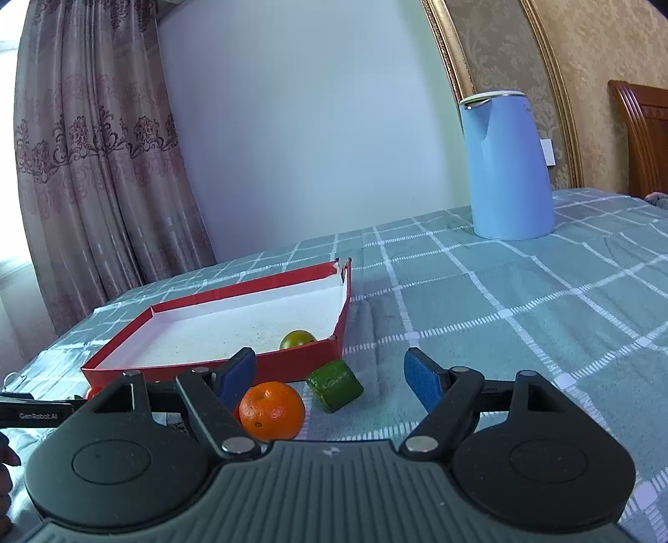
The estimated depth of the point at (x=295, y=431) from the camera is 18.3cm.
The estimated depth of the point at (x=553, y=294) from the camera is 24.9cm.
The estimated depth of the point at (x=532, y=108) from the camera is 74.1cm.
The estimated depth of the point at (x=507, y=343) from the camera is 21.5cm.
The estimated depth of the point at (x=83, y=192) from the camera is 81.3cm.
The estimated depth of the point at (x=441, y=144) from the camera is 98.5cm.
